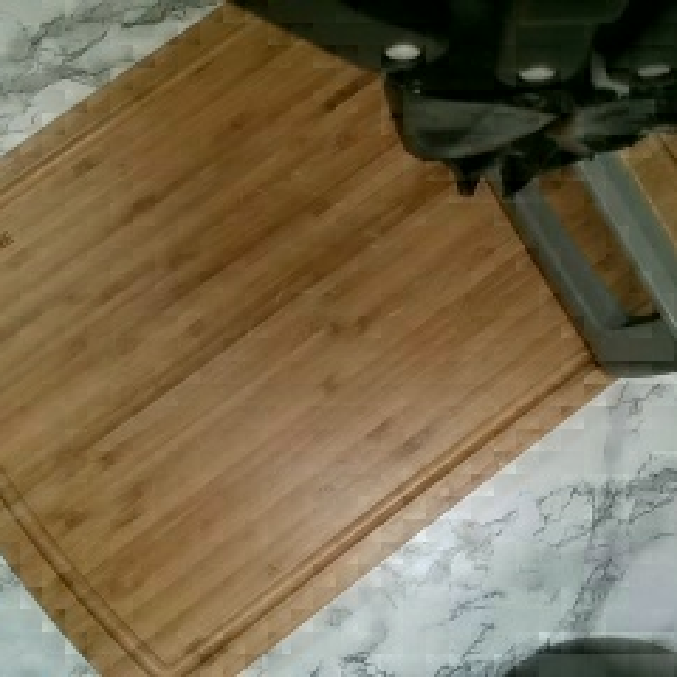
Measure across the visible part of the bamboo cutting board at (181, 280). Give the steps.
Actual span ≈ 29.2 cm
Endpoints: (65, 116), (377, 559)
Apparent span = sqrt((377 - 65)^2 + (559 - 116)^2) = 542 px
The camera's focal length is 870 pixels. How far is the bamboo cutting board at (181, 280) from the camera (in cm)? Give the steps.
Distance = focal length * actual span / apparent span = 870 * 29.2 / 542 = 46.9 cm
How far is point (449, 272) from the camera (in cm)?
46.2
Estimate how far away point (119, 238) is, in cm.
46.8
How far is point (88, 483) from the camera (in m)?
0.451
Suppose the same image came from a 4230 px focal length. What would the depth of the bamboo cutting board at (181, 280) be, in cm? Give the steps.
Distance = focal length * actual span / apparent span = 4230 * 29.2 / 542 = 227.9 cm
